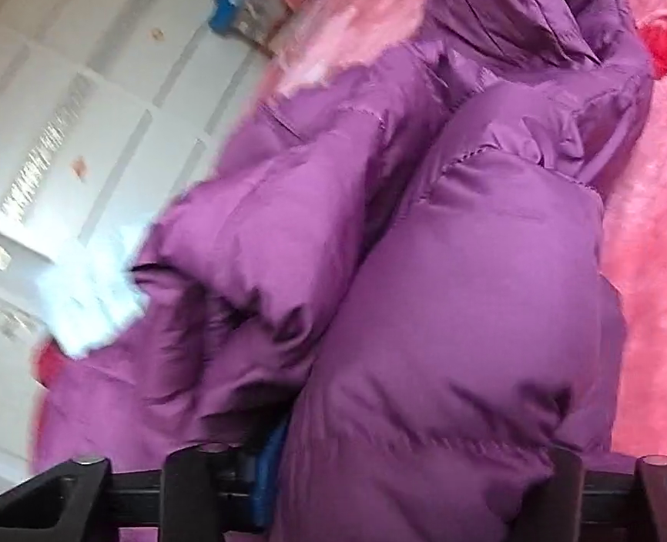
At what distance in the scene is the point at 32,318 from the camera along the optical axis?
2770 mm

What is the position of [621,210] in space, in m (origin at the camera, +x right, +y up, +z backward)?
(0.119, 0.026, -0.219)

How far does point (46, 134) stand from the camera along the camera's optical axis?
2.452m

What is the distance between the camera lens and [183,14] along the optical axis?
272.6 cm

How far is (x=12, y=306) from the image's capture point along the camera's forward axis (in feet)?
8.915

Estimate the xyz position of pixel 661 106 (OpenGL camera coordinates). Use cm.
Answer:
(14.3, 7.5, -22.1)

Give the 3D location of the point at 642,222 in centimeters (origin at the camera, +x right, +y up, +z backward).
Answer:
(12.2, 2.1, -20.7)

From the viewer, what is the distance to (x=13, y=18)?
7.810ft

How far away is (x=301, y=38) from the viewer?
1.430 m

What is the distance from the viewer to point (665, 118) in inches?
8.52

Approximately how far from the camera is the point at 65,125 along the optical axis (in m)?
2.487

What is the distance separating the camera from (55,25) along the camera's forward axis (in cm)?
247.1
